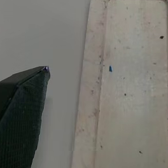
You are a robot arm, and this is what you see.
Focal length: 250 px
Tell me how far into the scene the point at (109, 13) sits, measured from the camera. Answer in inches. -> 5.0 inches
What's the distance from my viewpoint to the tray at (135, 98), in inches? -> 4.4 inches
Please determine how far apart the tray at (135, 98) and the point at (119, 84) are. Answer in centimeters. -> 1.0 centimeters
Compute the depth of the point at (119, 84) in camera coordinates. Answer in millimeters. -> 116 millimeters
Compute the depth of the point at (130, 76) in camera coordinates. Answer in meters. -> 0.116 meters
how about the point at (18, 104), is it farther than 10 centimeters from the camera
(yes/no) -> No
